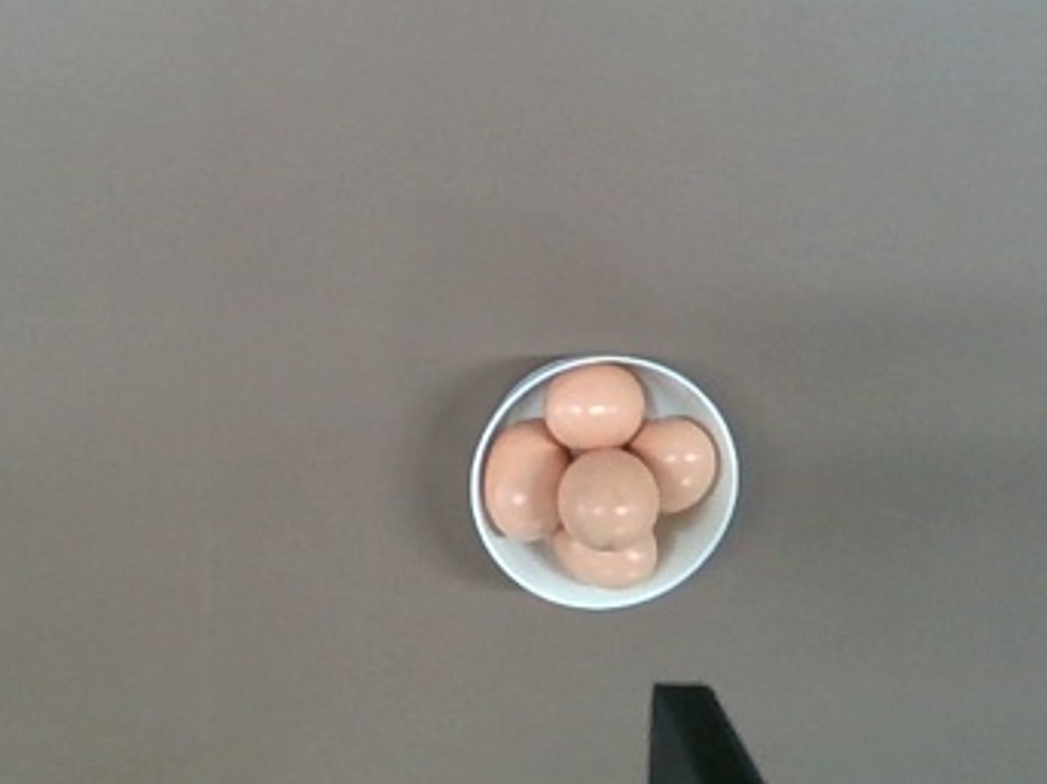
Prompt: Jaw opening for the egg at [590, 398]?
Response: Around 4.3 centimetres, I'd say.

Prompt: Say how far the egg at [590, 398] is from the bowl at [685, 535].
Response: Close to 8.5 centimetres.

